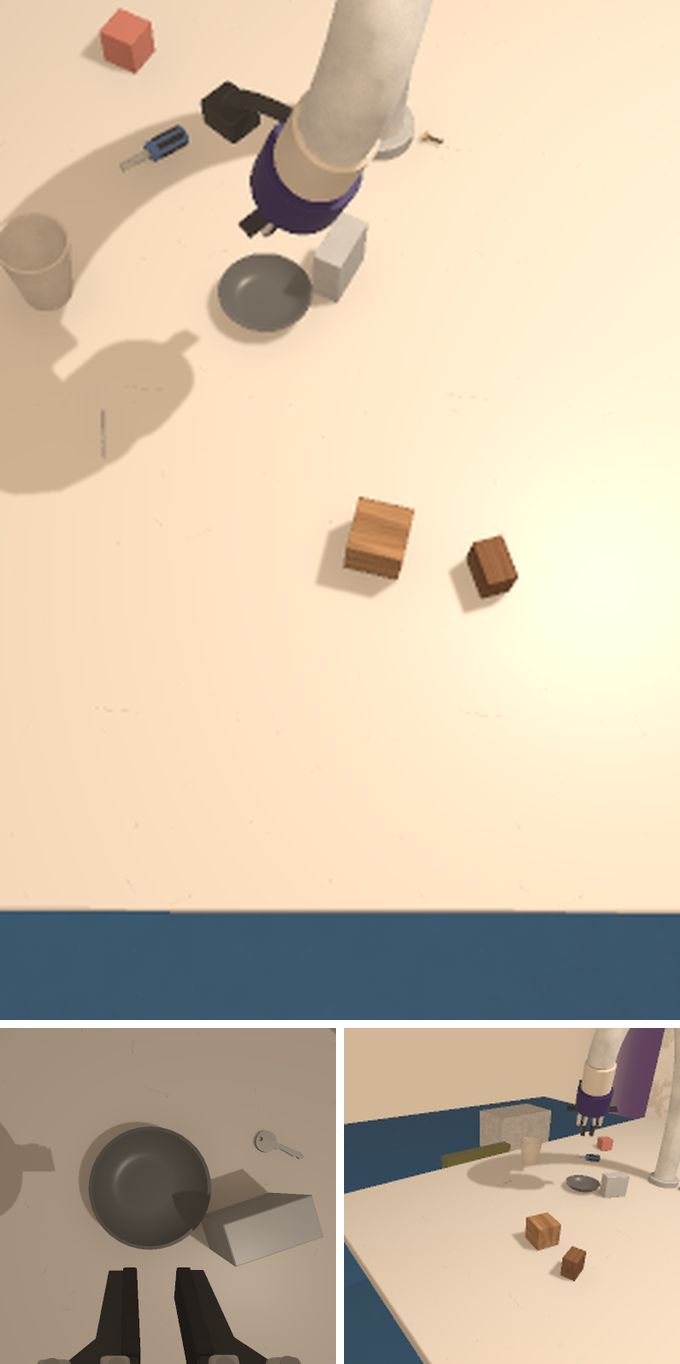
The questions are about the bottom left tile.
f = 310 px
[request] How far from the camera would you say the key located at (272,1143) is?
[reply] 299 mm.
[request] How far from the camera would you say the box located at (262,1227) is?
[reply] 234 mm.
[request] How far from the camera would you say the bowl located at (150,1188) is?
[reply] 280 mm.
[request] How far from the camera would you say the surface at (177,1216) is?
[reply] 282 mm.
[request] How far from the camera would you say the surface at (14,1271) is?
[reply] 267 mm.
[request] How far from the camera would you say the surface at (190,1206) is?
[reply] 281 mm.
